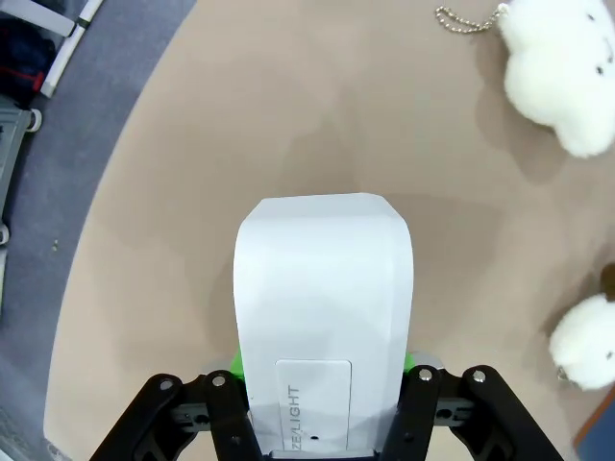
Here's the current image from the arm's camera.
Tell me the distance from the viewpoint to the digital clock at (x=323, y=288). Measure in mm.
Approximately 87 mm.
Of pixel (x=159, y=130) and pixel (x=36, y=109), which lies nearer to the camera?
Pixel (x=159, y=130).
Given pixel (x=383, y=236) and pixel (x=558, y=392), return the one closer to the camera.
Pixel (x=383, y=236).
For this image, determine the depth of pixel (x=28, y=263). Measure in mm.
Approximately 1105 mm.
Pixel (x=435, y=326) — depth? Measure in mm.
Approximately 180 mm.
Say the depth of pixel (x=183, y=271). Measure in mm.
Approximately 174 mm.
